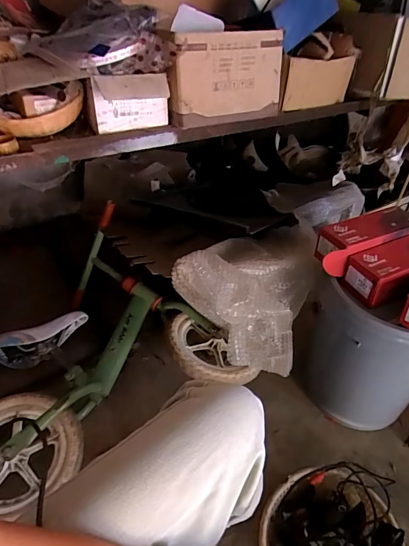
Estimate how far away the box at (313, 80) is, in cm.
91.2
